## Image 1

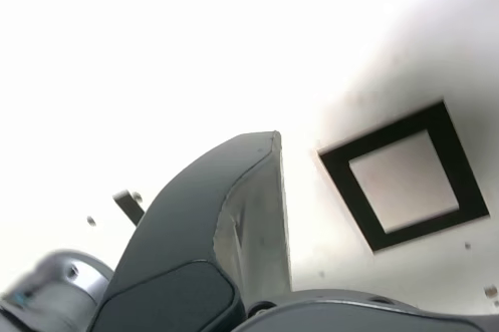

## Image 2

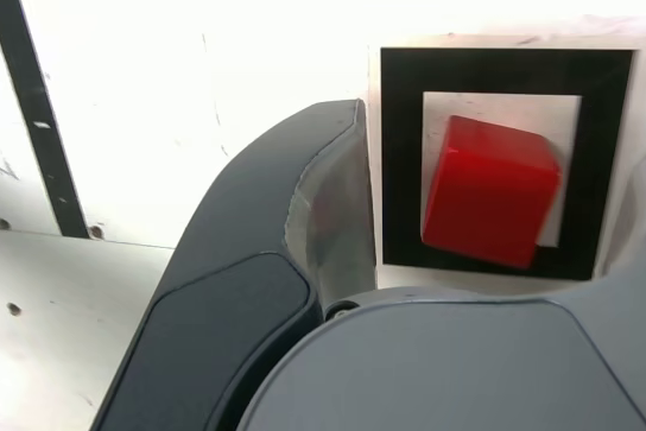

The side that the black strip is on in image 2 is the left.
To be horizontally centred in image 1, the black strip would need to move left.
